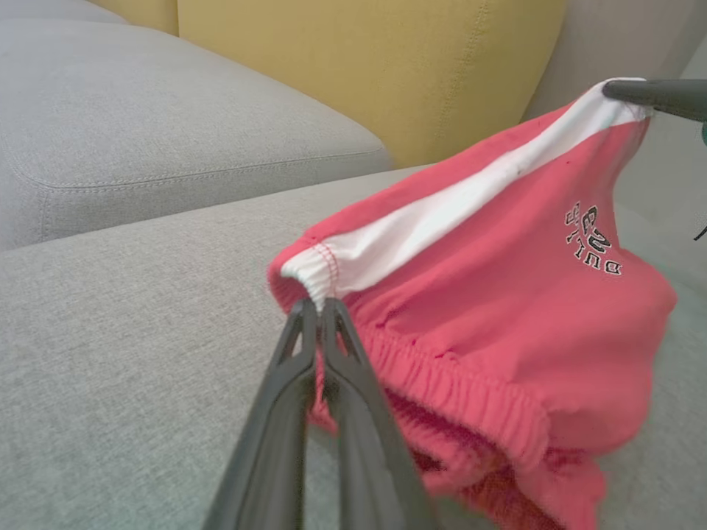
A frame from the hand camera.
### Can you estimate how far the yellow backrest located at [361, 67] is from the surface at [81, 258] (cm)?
65.4

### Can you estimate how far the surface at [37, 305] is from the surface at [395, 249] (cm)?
17.4

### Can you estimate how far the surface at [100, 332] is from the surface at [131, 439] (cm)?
6.0

